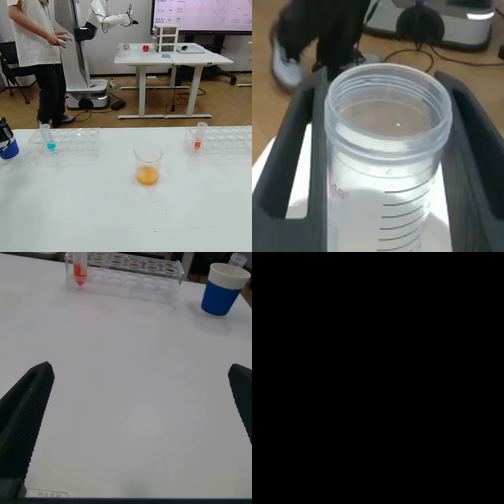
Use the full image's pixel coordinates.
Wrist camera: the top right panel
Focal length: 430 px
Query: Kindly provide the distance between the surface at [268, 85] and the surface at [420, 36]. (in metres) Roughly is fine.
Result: That's roughly 0.68 m.
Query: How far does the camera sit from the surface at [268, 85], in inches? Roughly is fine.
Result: Estimated at 61 in.
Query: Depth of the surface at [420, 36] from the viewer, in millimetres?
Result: Close to 1807 mm.
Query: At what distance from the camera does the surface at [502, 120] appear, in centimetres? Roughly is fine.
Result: About 149 cm.
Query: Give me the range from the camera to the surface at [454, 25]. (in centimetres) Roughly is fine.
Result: Somewhere near 176 cm.
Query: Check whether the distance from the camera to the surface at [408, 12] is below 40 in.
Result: no
